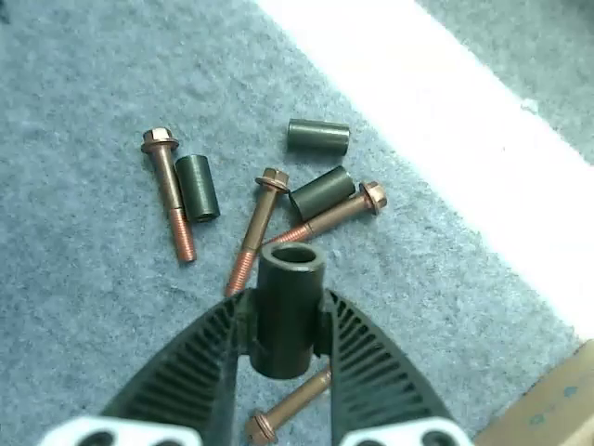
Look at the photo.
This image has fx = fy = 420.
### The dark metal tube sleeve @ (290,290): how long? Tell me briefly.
close to 4.0 centimetres

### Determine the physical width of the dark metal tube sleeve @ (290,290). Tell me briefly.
1.7 centimetres, roughly.

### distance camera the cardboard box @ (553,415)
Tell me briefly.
20.1 centimetres or so.

